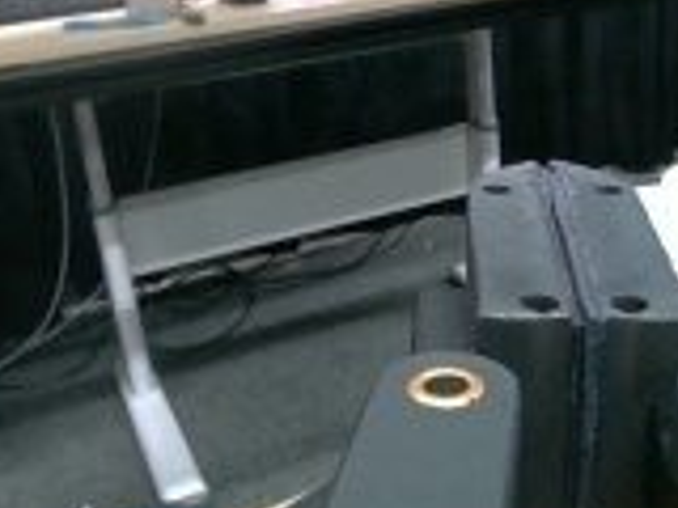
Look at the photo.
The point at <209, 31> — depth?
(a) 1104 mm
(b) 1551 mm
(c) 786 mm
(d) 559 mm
a
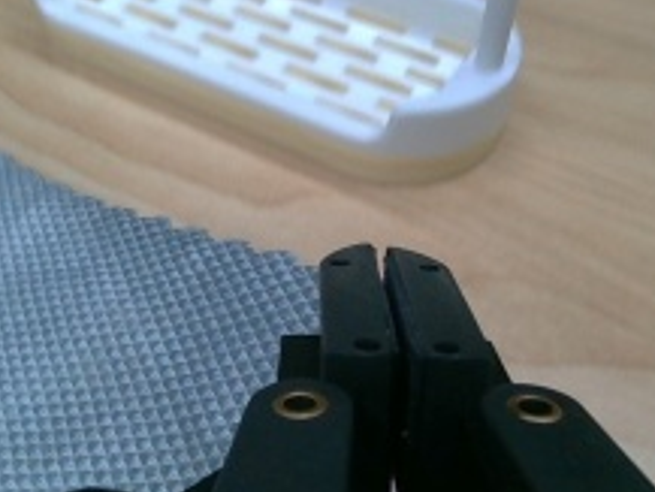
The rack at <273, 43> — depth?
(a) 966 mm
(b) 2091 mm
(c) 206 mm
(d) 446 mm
c
